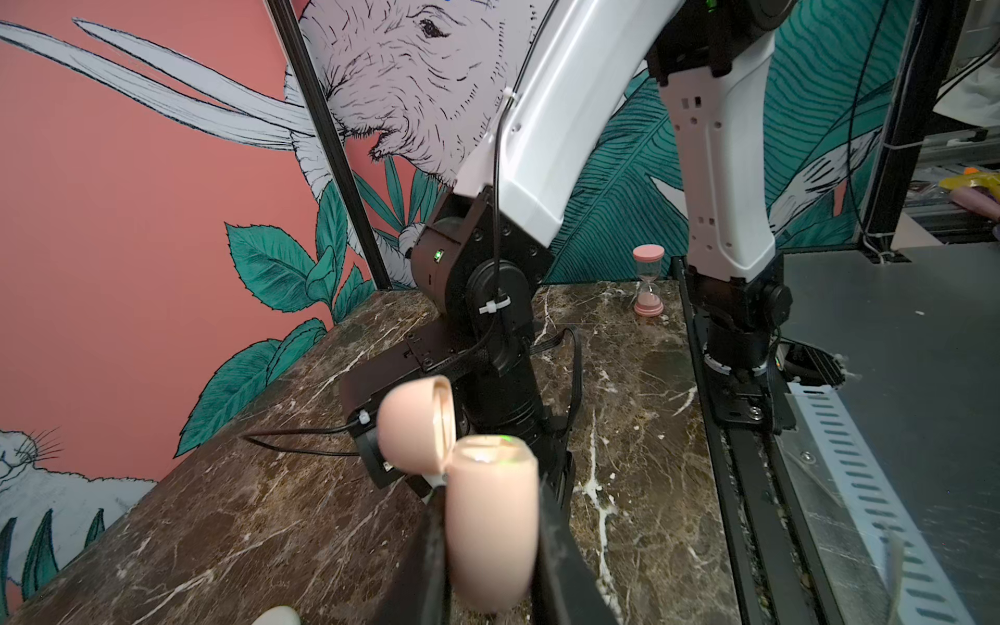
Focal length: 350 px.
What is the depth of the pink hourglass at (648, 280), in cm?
54.0
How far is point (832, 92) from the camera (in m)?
0.525
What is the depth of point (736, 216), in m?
0.311
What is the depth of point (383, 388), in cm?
20.2
